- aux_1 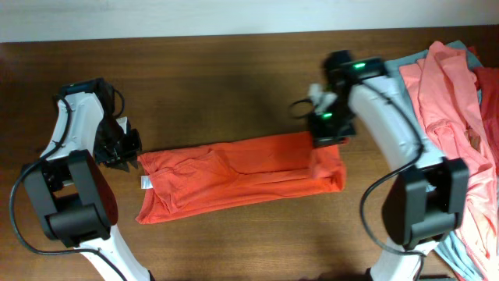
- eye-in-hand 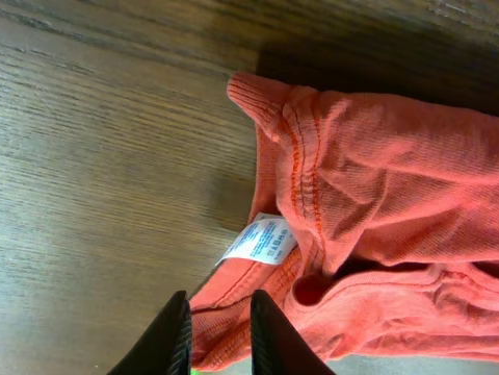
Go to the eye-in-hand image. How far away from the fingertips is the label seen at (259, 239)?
0.048m, roughly.
